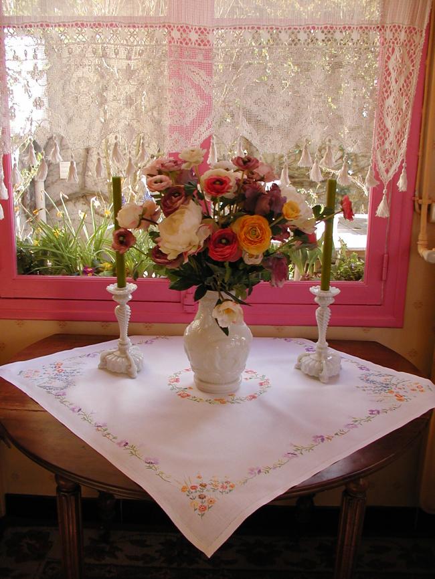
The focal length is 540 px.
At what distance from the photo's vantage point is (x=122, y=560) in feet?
5.97

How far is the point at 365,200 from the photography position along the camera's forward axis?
1.77 meters

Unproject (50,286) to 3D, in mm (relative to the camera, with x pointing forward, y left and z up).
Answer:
(1823, 567, 10)

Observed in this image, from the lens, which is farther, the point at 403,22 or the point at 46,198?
the point at 46,198

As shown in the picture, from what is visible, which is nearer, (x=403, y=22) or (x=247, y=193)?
(x=247, y=193)

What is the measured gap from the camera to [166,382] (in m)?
1.42

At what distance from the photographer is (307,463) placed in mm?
1068

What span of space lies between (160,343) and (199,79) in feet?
2.64

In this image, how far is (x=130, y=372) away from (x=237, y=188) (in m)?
0.60

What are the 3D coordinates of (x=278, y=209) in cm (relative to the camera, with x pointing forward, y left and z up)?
(115, -13, 17)

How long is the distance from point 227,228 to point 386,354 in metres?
0.79

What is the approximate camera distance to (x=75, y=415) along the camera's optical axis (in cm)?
125

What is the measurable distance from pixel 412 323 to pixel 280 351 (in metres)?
0.50

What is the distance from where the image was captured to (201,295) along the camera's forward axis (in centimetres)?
121

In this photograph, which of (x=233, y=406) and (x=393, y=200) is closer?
(x=233, y=406)

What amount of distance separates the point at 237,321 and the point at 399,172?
851 mm

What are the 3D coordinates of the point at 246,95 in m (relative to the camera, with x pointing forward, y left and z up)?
(1.52, -0.08, 0.55)

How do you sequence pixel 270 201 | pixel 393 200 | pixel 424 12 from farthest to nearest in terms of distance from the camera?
pixel 393 200
pixel 424 12
pixel 270 201

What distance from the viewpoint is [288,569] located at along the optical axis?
1.79 m

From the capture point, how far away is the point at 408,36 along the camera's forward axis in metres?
1.47

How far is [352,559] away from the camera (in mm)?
1211

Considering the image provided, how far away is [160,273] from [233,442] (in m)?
0.42

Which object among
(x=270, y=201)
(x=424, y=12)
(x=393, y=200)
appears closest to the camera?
(x=270, y=201)
